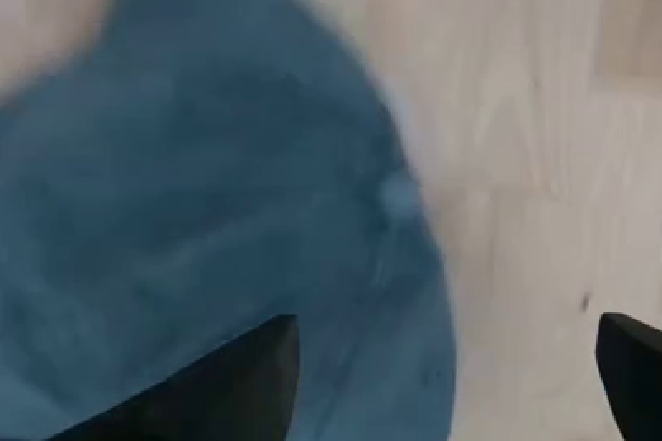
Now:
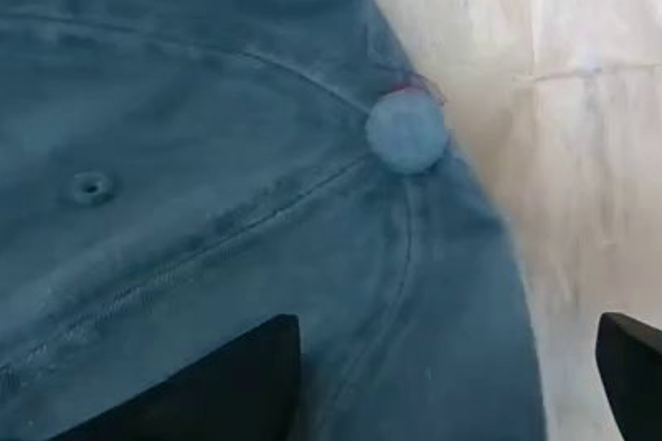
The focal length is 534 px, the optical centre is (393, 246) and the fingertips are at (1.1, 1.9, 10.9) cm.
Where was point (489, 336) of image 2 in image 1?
[429, 319]
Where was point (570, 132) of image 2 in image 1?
[479, 218]
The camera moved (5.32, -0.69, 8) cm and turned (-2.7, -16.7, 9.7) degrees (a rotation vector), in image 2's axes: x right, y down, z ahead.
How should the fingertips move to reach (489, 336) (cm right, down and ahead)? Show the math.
Same point in image 1: (429, 319)
Lens distortion: small
Corrected for the turn = (429, 319) rotated by (2.7, 16.7, -9.7) degrees = (603, 276)
Disparity in x = 603 − 489 = 114 px
Pixels from centre = 603 − 393 = 210 px
Depth = (focal length × move right − pixels from centre × move ahead) / disparity = (534 × 5.32 − 210 × 8) / 114 = (2840.88 − 1680) / 114 = 1160.88 / 114 = 10.2 cm
Right of the camera = (x − centre x) × depth / focal length = (489 − 393) × 10.2 / 534 = 1.8 cm
Down from the camera = (y − centre y) × depth / focal length = (336 − 246) × 10.2 / 534 = 1.7 cm
Offset = (right, down, depth) − fingertips = (1.8, 1.7, 10.2) − (1.1, 1.9, 10.9) = (0.7, -0.2, -0.7) cm
Between the fingers? yes
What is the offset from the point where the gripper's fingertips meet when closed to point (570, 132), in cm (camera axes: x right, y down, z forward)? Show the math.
Same point in image 1: (479, 218)
Lens distortion: small
Corrected for the turn = (479, 218) rotated by (2.7, 16.7, -9.7) degrees = (643, 159)
Disparity in x = 643 − 570 = 73 px
Pixels from centre = 643 − 393 = 250 px
Depth = (focal length × move right − pixels from centre × move ahead) / disparity = (534 × 5.32 − 250 × 8) / 73 = (2840.88 − 2000) / 73 = 840.88 / 73 = 11.5 cm
Right of the camera = (x − centre x) × depth / focal length = (570 − 393) × 11.5 / 534 = 3.8 cm
Down from the camera = (y − centre y) × depth / focal length = (132 − 246) × 11.5 / 534 = -2.5 cm
Offset = (right, down, depth) − fingertips = (3.8, -2.5, 11.5) − (1.1, 1.9, 10.9) = (2.7, -4.4, 0.6) cm
Between the fingers? no
